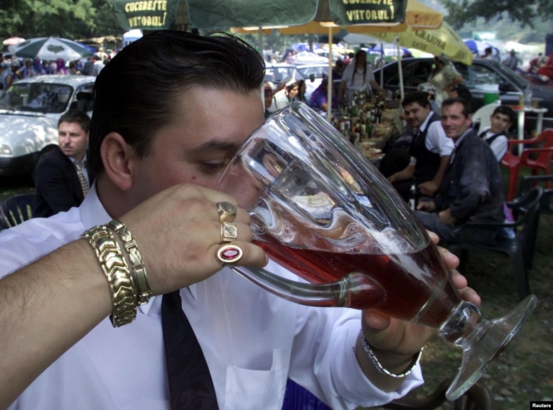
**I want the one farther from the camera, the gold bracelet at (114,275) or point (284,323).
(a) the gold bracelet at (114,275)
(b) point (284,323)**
b

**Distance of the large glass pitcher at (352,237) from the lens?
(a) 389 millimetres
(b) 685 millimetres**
b

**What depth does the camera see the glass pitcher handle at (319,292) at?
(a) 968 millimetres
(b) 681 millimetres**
b

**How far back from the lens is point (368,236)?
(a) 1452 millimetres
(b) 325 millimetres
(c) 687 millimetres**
c

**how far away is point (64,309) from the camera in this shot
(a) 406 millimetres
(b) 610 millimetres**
b

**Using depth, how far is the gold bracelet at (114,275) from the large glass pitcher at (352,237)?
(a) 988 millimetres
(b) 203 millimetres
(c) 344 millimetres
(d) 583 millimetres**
b

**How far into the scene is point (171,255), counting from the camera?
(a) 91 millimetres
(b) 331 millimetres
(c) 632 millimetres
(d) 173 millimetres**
c

